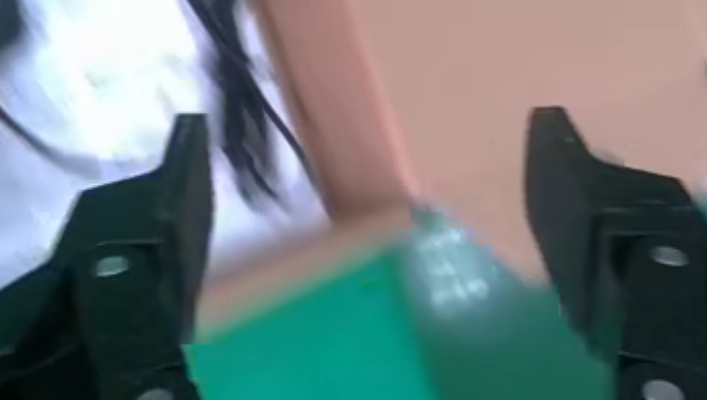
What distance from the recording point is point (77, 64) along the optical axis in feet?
1.064

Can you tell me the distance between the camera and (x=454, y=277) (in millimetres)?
409

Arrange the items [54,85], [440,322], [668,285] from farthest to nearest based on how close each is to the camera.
1. [440,322]
2. [54,85]
3. [668,285]

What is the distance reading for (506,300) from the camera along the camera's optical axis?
0.423 m

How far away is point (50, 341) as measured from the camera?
0.353 ft

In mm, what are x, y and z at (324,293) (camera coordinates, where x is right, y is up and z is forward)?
(-12, -38, 374)

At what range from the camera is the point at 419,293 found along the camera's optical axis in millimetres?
399

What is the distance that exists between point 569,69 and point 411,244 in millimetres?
101

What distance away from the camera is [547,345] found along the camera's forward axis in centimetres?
43.3

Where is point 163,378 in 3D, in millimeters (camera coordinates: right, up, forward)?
(-20, -18, 95)

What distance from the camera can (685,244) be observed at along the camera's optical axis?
0.387 feet

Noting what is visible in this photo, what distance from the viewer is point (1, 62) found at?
312 millimetres

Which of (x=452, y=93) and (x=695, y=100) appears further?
(x=695, y=100)

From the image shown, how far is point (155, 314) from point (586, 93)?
29.9 cm

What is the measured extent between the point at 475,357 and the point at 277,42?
0.546 feet

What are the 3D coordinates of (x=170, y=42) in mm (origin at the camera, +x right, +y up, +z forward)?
(-71, 61, 342)

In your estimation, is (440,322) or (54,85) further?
(440,322)

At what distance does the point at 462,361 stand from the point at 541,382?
0.154 feet

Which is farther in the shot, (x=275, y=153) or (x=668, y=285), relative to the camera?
(x=275, y=153)

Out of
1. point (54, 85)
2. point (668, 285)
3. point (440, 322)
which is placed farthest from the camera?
point (440, 322)

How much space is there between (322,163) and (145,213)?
9.47 inches

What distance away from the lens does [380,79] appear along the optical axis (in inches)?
12.93

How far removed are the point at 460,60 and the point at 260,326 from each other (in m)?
0.130
